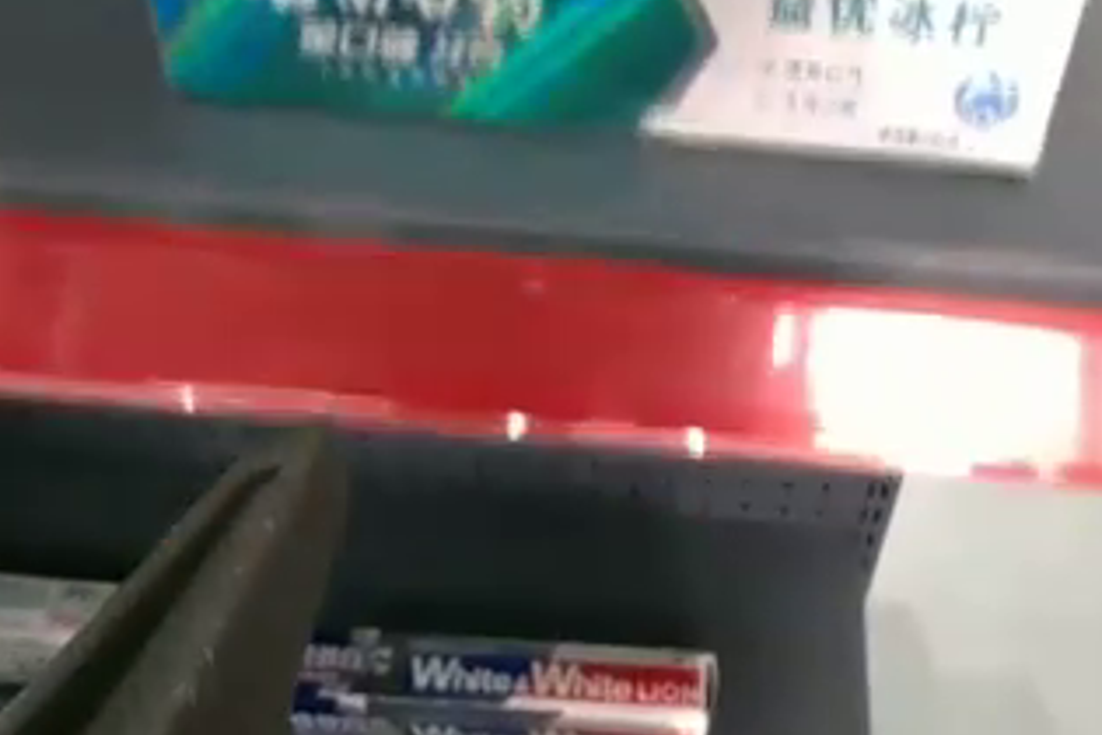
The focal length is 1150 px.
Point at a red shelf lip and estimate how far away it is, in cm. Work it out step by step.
Position in the image: (131, 309)
Edges: (407, 425), (422, 247)
Span in pixels = √((422 − 407)² + (425 − 247)²) = 179 px
True span ≈ 4.2 cm
Distance = focal length × true span ÷ span in pixels = 1150 × 4.2 ÷ 179 = 27.0 cm
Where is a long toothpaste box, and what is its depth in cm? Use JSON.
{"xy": [743, 19], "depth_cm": 26.2}
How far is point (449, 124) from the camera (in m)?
0.281
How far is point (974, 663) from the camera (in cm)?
154.4
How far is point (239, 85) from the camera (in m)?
0.277
